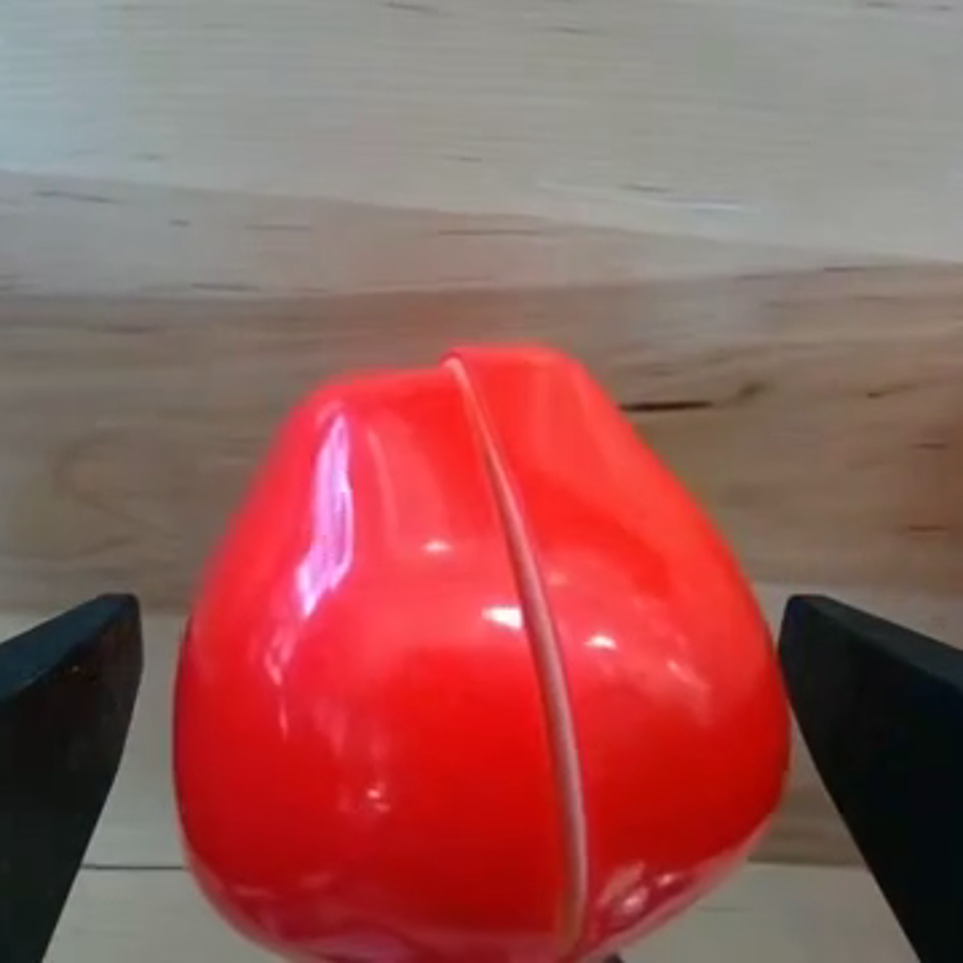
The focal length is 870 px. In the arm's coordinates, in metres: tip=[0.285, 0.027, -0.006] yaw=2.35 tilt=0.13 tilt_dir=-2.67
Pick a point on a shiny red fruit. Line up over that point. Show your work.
Shiny red fruit: at (474, 667)
Going straight down, the gripper lands at: (482, 641)
Offset right in the image ≈ -0.005 m
Offset up in the image ≈ 0.012 m (as if seen from straight overhead; perspective puts the point's pixel below the landing spot)
Image right, in the arm's axes = (cos(yaw), sin(yaw)) = (cos(2.35), sin(2.35)) = (-0.703, 0.711)
Image up, in the arm's axes = (-sin(yaw), cos(yaw)) = (-0.711, -0.703)
Move = offset right × image right + offset up × image up = -0.005 × (-0.703, 0.711) + 0.012 × (-0.711, -0.703) = (-0.005, -0.012) m
Target = tip + move = (0.285, 0.027) + (-0.005, -0.012) = (0.280, 0.015) m
Length of the move = √((-0.005)² + (-0.012)²) = 0.013 m
Lined up before the move (within 0.02 m)? 0.013 < 0.02, so yes
